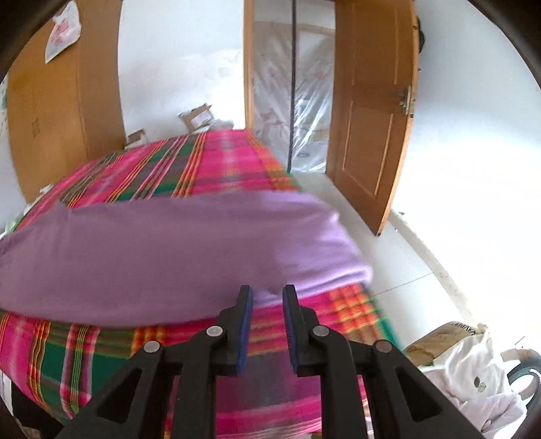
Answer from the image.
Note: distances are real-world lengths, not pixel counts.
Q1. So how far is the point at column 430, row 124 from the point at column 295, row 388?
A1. about 56.1 inches

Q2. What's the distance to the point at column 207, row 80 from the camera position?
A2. about 44.4 inches

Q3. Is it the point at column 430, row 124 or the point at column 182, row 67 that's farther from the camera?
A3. the point at column 182, row 67

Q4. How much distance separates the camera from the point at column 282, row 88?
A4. about 59.4 inches

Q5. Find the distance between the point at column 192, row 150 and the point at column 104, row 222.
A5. about 12.8 inches

